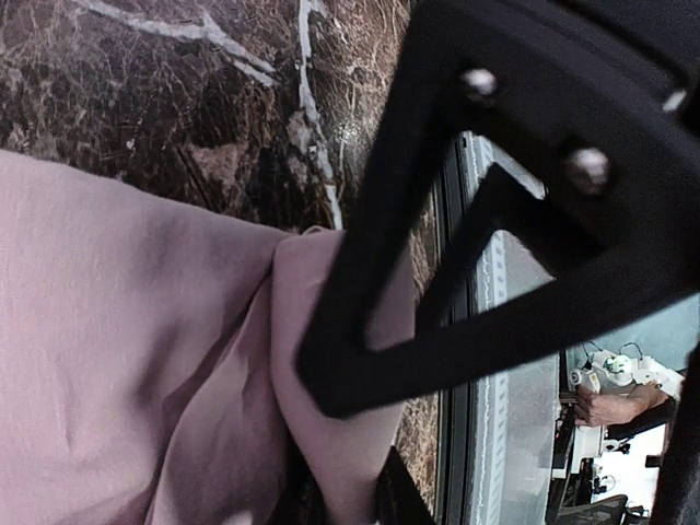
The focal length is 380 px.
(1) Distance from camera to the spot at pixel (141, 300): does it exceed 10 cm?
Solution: No
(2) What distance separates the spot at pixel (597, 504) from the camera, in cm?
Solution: Somewhere near 125.5 cm.
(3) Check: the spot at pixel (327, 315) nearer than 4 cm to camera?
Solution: No
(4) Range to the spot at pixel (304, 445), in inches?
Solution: Its depth is about 3.5 in.
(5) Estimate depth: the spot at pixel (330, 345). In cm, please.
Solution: The spot at pixel (330, 345) sits about 7.0 cm away.
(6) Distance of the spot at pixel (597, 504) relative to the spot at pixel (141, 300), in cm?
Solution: I'd say 209.7 cm.
